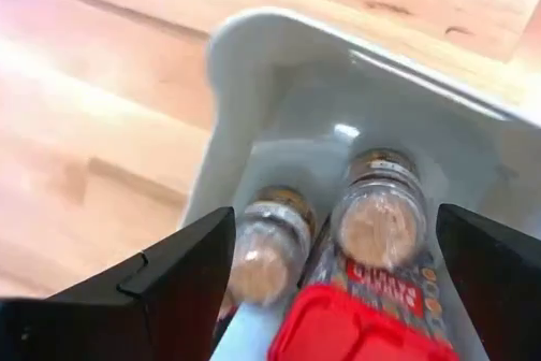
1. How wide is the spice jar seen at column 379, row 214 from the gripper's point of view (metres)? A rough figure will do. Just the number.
0.03
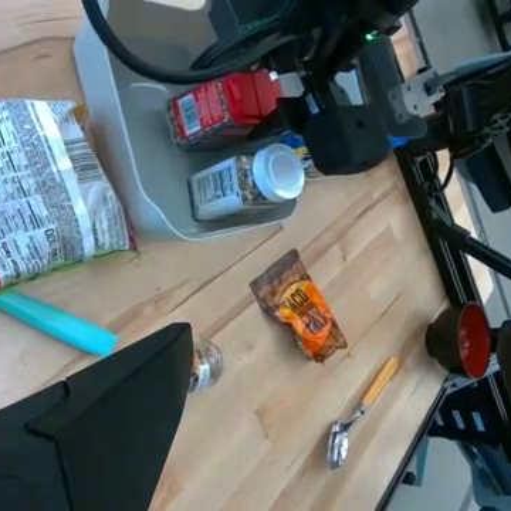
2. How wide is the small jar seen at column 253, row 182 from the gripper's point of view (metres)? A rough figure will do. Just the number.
0.04
